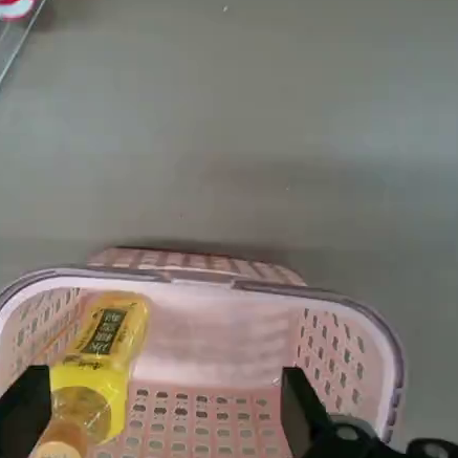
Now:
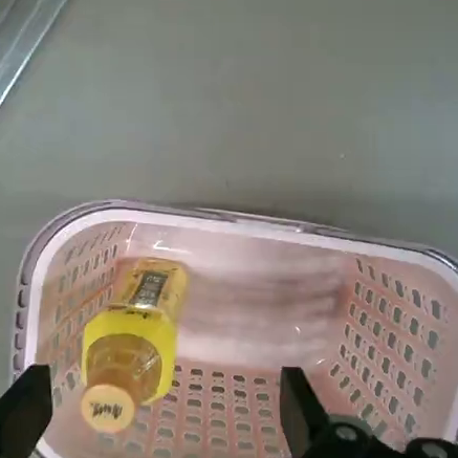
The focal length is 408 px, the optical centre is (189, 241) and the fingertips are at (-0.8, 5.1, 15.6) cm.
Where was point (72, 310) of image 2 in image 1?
[35, 355]
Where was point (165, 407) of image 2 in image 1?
[129, 433]
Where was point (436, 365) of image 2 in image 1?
[362, 394]
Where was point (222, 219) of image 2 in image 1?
[161, 280]
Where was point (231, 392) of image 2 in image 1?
[193, 413]
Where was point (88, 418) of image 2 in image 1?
out of view
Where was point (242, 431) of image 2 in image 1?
[201, 452]
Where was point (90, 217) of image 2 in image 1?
[37, 285]
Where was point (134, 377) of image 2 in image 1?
[84, 428]
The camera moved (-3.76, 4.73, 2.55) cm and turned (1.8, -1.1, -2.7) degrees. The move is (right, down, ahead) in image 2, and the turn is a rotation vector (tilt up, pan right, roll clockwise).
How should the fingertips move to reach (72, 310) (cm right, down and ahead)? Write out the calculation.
In image 1: (35, 355)
Lens distortion: small
Corrected for the turn = (35, 355) rotated by (-1.8, 1.1, 2.7) degrees = (37, 361)
Shift in y = 361 - 310 = 51 px
Pixels from centre = 361 - 241 = 120 px
Depth = (focal length × move down - pixels from centre × move ahead) / shift = (408 × 4.73 - 120 × 2.55) / 51 = (1929.84 - 306) / 51 = 1623.84 / 51 = 31.8 cm
Right of the camera = (x - centre x) × depth / focal length = (72 - 189) × 31.8 / 408 = -9.1 cm
Down from the camera = (y - centre y) × depth / focal length = (310 - 241) × 31.8 / 408 = 5.4 cm
Offset = (right, down, depth) - fingertips = (-9.1, 5.4, 31.8) - (-0.8, 5.1, 15.6) = (-8.3, 0.3, 16.2) cm
If I closed now, would that point be between the fingertips? no
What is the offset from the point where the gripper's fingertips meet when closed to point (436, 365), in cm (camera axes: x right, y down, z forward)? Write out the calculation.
In image 1: (362, 394)
Lens distortion: small
Corrected for the turn = (362, 394) rotated by (-1.8, 1.1, 2.7) degrees = (366, 419)
Shift in x = 366 - 436 = -70 px
Pixels from centre = 366 - 189 = 177 px
Depth = (focal length × move right - pixels from centre × move ahead) / shift = (408 × (-3.76) - 177 × 2.55) / (-70) = (-1534.08 - 451.35) / (-70) = -1985.43 / (-70) = 28.4 cm
Right of the camera ≈ 17.4 cm
Down from the camera ≈ 8.7 cm
Offset = (right, down, depth) - fingertips = (17.4, 8.7, 28.4) - (-0.8, 5.1, 15.6) = (18.2, 3.6, 12.8) cm
If I closed now, would that point be between the fingertips? no
